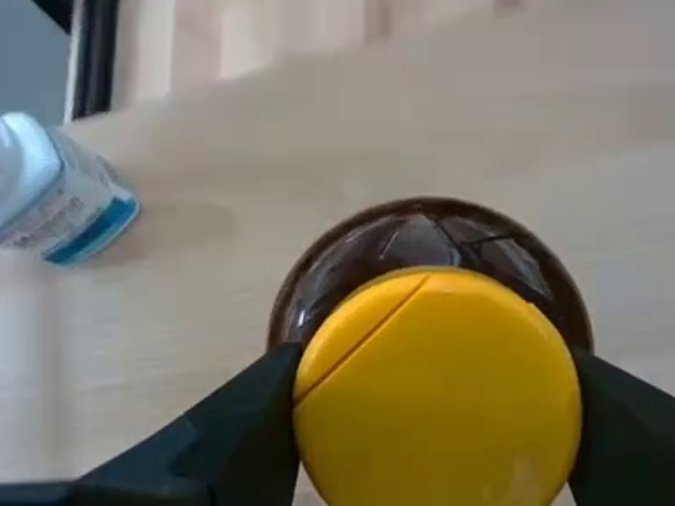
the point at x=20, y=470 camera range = 26 centimetres
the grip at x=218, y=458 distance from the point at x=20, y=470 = 25 centimetres
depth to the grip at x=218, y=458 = 6 centimetres
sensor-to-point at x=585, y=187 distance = 23 centimetres
